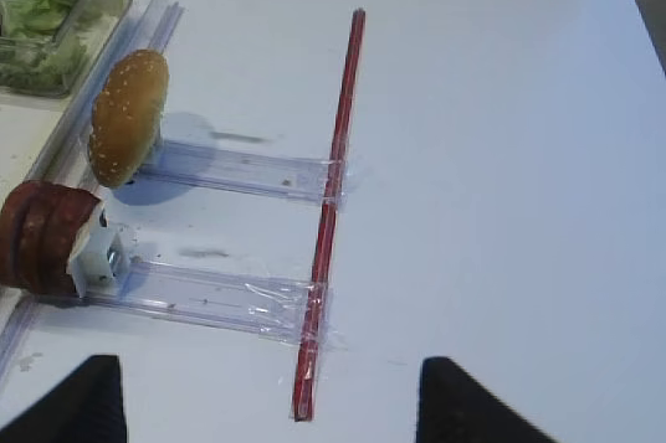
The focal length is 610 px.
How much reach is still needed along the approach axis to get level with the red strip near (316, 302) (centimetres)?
Around 22.7 centimetres forward.

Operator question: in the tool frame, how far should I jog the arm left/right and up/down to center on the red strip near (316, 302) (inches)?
Move the gripper 1.1 inches to the right and 3.9 inches down.

